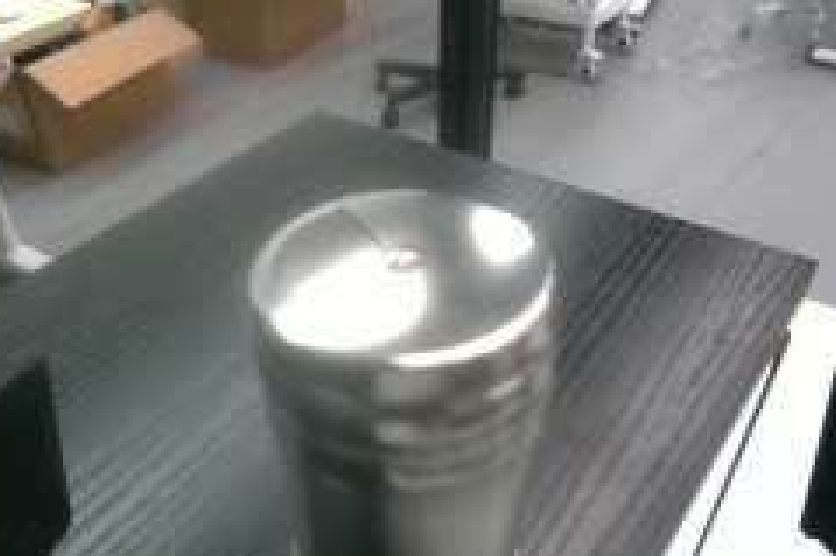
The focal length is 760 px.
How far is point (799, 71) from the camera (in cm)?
244.5
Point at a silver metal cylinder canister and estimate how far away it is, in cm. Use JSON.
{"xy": [400, 284], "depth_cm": 9.3}
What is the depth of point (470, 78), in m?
1.306
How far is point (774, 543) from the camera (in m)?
0.403
